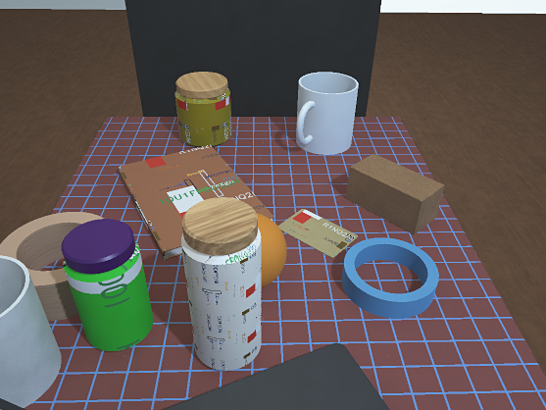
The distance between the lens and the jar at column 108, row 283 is 0.387 m.
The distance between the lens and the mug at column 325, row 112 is 0.702 m.
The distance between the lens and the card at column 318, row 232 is 0.584 m.
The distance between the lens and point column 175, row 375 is 0.420 m.
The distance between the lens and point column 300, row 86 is 0.712 m.
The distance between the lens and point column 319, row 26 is 1.049 m.
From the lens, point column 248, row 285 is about 0.369 m away.
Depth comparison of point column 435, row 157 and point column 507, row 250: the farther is point column 435, row 157.
